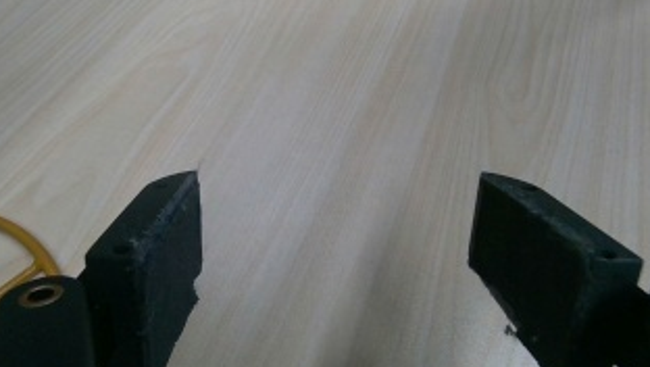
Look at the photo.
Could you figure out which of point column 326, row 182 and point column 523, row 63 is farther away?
Point column 523, row 63, I'd say.
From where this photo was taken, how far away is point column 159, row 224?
It's roughly 3.1 inches from the lens.
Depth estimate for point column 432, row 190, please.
7.5 inches, roughly.
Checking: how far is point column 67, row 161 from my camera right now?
7.8 inches.
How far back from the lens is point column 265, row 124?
It's roughly 8.3 inches from the lens.
